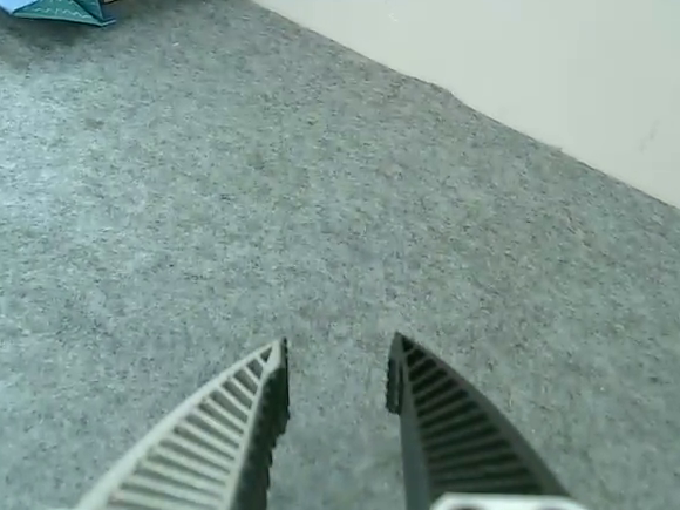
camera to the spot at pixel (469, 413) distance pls 10.3 centimetres
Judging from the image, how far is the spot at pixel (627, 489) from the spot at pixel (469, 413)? 18.1 centimetres
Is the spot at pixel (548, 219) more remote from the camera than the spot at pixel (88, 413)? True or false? True
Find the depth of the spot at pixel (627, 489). 23.4 centimetres
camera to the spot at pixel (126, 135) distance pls 30.0 centimetres
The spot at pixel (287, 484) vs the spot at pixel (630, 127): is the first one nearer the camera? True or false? True
